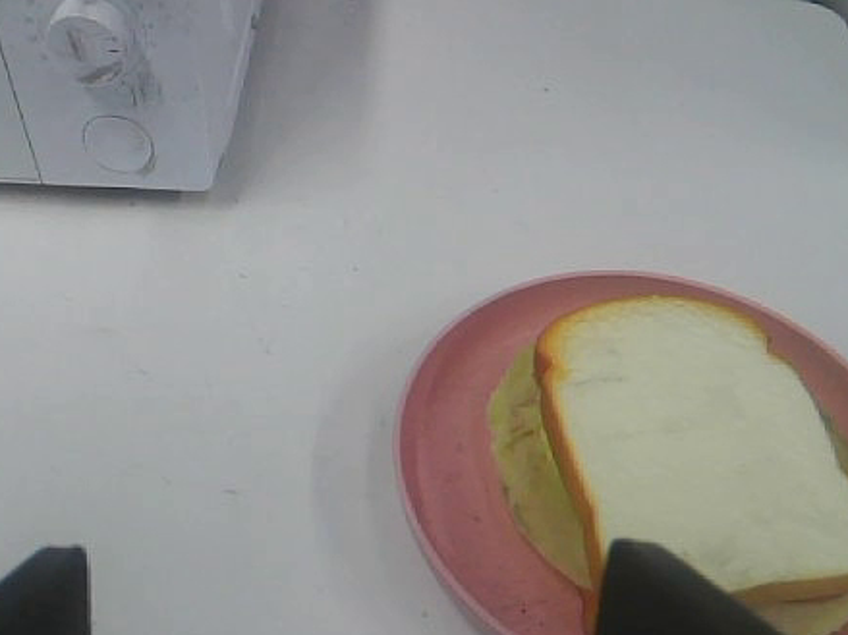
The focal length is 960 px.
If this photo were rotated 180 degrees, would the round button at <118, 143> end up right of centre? yes
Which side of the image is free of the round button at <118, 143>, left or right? right
